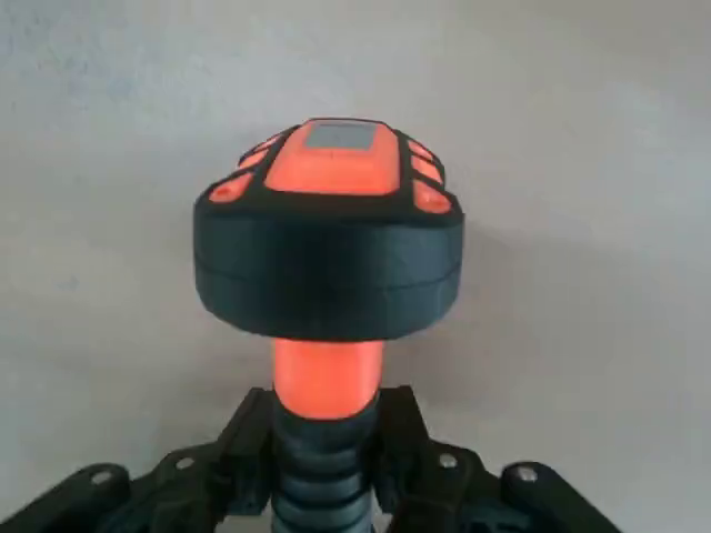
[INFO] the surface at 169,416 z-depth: 24.0 cm.
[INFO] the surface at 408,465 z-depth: 10.2 cm.
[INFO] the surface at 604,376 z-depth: 24.7 cm.
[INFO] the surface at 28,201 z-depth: 21.1 cm.
